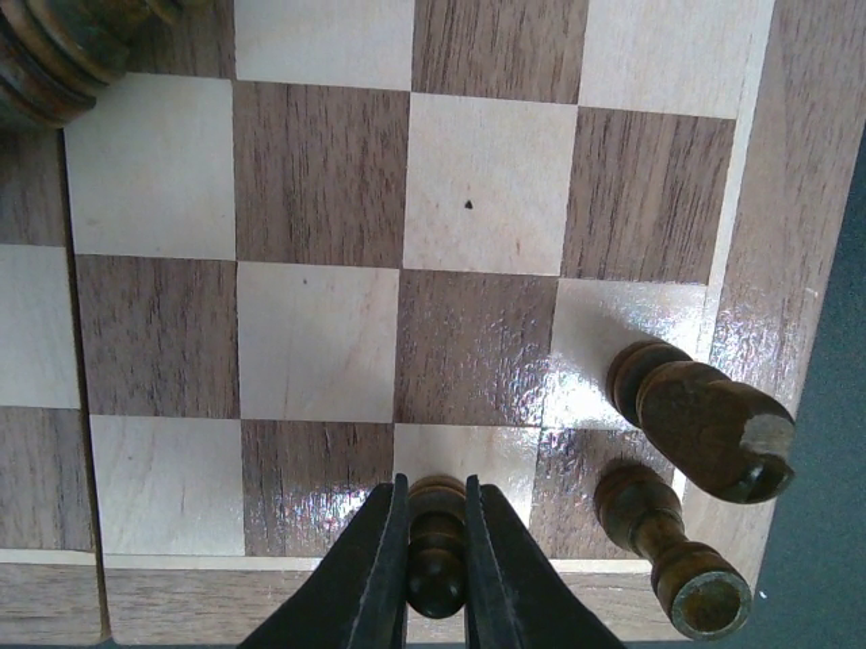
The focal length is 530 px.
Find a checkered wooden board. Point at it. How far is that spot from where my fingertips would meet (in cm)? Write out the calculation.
Where the fingertips would meet: pixel (438, 511), depth ≈ 9.6 cm
Checkered wooden board: pixel (376, 229), depth ≈ 9.6 cm
Forward = object depth - fingertip depth = 9.6 - 9.6 = 0.0 cm
Right of the fingertips ≈ -1.1 cm
Down from the fingertips ≈ -5.1 cm
Total distance = √(forward² + right² + down²) = √(0.0² + (-1.1)² + (-5.1)²) = 5.2 cm
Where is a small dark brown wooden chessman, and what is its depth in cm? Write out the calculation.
Location: (723, 431)
Edges: (678, 466), (725, 376)
Span in pixels = √((725 - 678)² + (466 - 376)²) = 102 px
True span ≈ 1.5 cm
Depth = focal length × true span / span in pixels = 530 × 1.5 / 102 = 7.8 cm
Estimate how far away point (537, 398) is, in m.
0.106
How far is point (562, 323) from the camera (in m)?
0.102
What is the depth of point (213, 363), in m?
0.099
